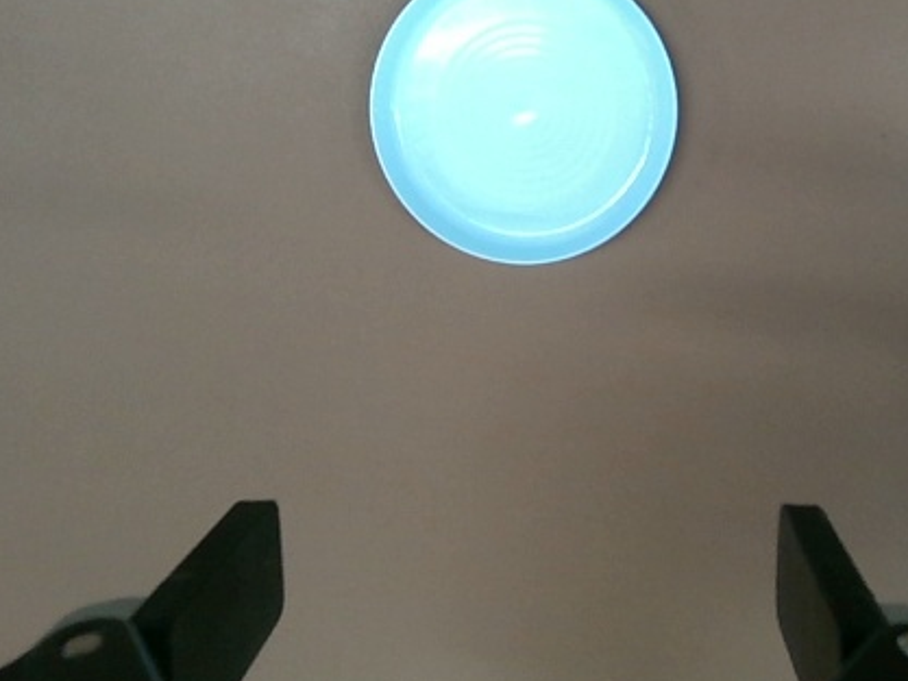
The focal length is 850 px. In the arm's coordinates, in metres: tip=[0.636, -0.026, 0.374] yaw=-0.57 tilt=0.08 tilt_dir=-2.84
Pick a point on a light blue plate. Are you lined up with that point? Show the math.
Light blue plate: pixel (523, 88)
Going straight down, the gripper lands at: (594, 248)
Gap right in the image ≈ -0.042 m
Gap up in the image ≈ 0.098 m
Image right, in the arm's axes = (cos(yaw), sin(yaw)) = (cos(-0.57), sin(-0.57)) = (0.842, -0.540)
Image up, in the arm's axes = (-sin(yaw), cos(yaw)) = (0.540, 0.842)
Move = gap right × image right + gap up × image up = -0.042 × (0.842, -0.540) + 0.098 × (0.540, 0.842) = (0.018, 0.105) m
Target = tip + move = (0.636, -0.026) + (0.018, 0.105) = (0.654, 0.079) m
Length of the move = √(0.018² + 0.105²) = 0.107 m
Lined up (within 0.02 m)? 0.107 ≥ 0.02, so no
